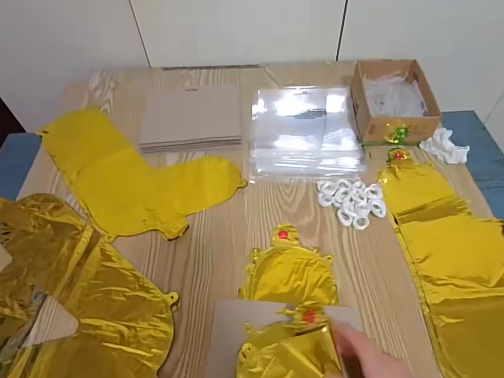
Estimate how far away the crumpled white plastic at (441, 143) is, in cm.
61.1
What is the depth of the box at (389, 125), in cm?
66.2
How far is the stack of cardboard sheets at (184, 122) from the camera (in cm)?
69.1
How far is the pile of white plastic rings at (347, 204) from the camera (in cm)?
55.8
